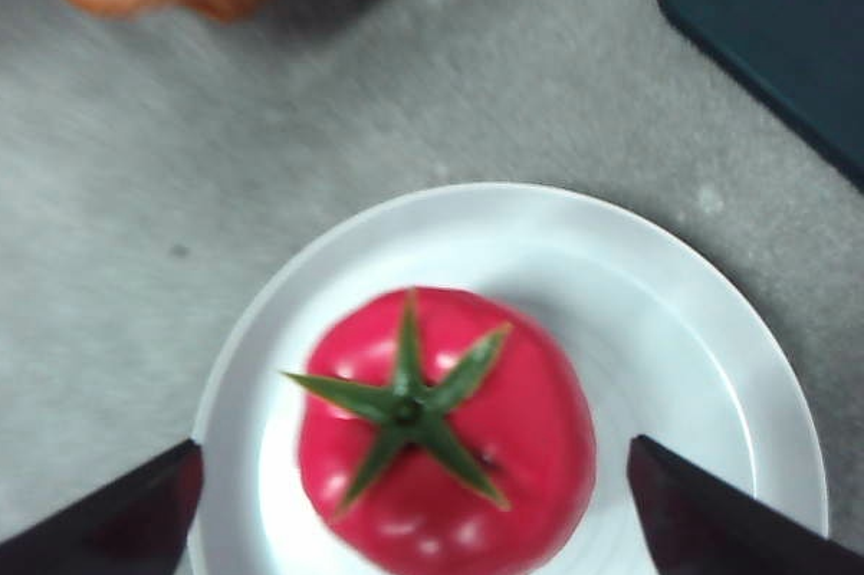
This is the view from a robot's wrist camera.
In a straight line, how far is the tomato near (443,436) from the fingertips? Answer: around 0.03 m
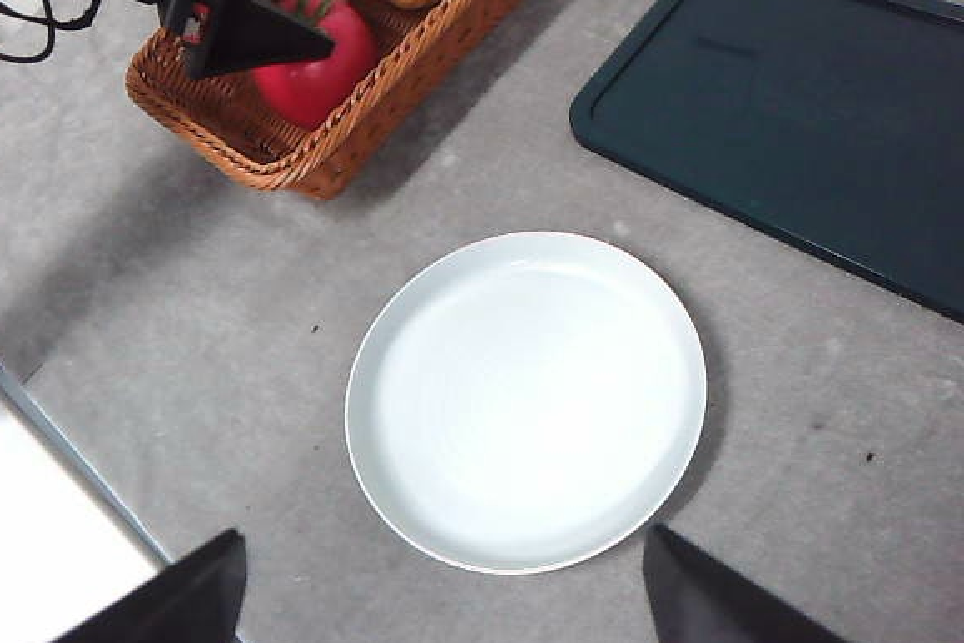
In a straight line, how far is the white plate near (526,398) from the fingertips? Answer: around 0.27 m
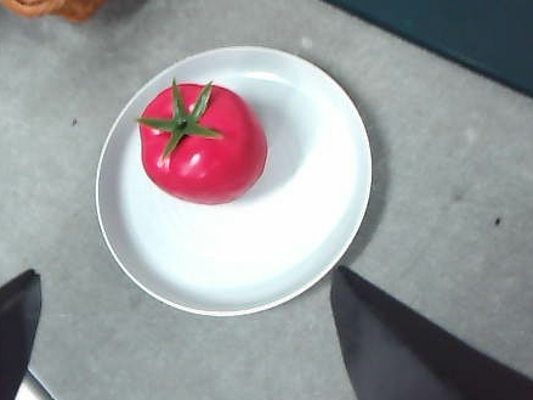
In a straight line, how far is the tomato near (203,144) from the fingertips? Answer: around 0.20 m
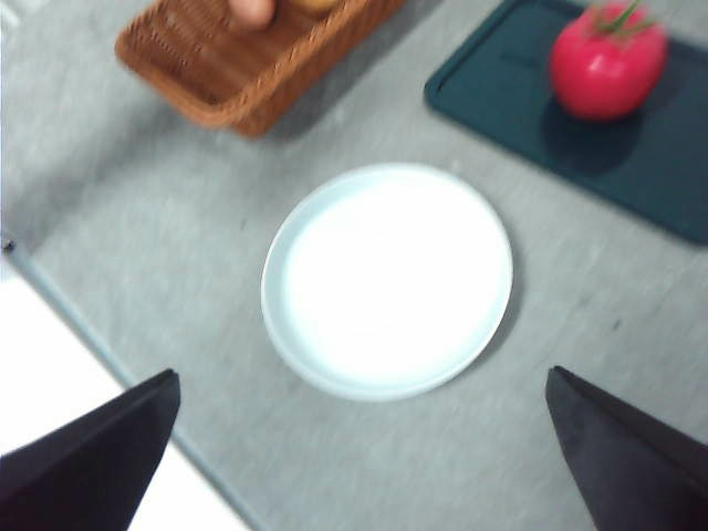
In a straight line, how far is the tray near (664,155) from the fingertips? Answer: around 0.35 m
